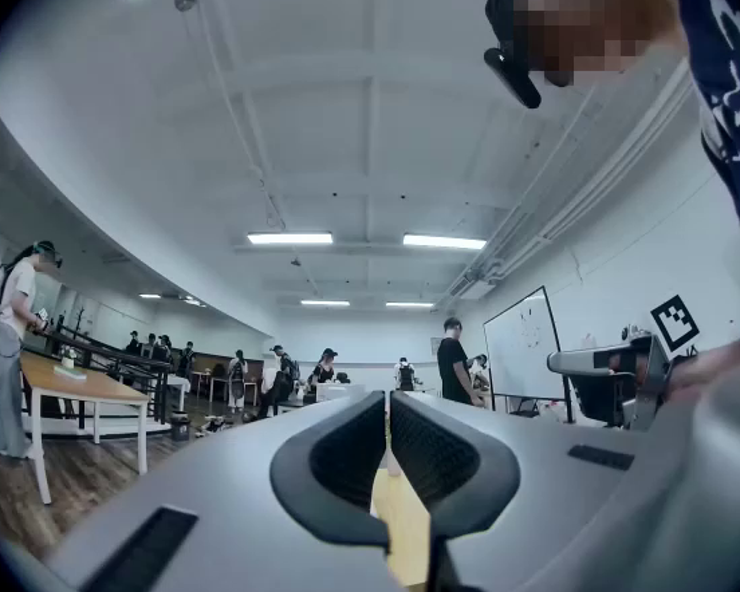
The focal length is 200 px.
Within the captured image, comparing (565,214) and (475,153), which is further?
(475,153)

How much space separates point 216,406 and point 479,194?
27.046 ft

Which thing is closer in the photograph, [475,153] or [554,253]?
[475,153]

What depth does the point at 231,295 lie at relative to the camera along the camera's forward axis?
4.229m

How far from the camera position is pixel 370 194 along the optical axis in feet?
10.216

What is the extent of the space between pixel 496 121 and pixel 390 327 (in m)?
5.815

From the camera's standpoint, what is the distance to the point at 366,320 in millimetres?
6635

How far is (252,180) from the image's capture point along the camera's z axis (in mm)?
2817

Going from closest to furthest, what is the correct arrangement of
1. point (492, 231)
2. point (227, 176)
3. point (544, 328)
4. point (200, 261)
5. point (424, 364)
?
point (544, 328), point (227, 176), point (200, 261), point (492, 231), point (424, 364)

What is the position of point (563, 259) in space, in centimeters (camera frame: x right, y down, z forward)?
(319.5, -62.1, 249.4)

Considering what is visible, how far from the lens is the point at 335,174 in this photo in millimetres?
2831

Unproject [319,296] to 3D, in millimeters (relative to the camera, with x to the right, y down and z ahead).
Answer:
(-1473, 19, 5875)

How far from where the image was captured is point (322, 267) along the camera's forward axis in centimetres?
512.9

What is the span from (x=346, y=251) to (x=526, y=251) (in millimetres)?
3399

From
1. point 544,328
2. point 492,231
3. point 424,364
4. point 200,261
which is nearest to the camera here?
point 544,328

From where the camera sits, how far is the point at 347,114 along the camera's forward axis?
202.7cm

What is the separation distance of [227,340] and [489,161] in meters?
8.645

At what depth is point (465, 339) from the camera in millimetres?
6158

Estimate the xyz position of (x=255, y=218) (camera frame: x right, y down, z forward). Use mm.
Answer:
(-2256, -1497, 3588)

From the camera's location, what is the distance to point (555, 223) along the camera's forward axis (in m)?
2.117

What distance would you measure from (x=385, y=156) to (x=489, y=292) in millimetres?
4238

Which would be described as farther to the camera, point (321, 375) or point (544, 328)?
point (321, 375)

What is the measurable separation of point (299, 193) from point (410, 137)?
1952 mm
